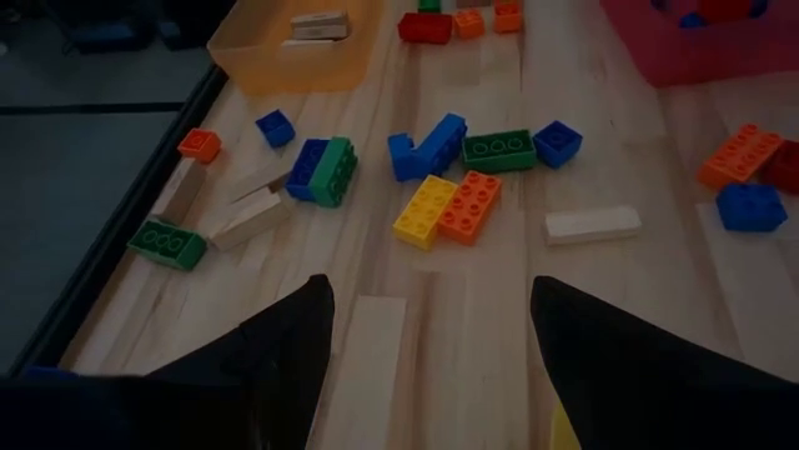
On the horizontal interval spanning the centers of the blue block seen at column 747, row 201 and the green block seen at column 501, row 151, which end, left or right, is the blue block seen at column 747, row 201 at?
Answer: right
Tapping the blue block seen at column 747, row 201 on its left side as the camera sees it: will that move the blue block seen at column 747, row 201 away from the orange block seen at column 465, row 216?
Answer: yes
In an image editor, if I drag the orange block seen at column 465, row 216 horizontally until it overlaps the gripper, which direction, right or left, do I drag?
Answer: left
